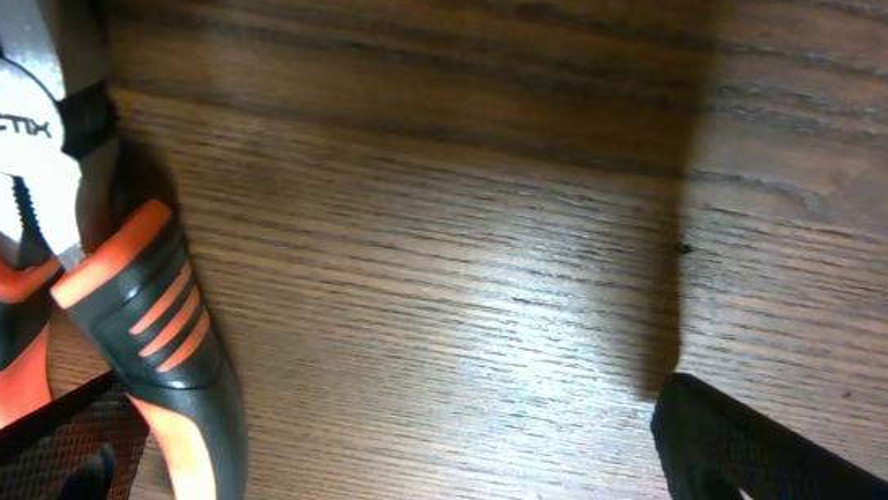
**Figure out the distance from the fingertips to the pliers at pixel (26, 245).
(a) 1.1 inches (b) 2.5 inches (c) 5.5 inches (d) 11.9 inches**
(b)

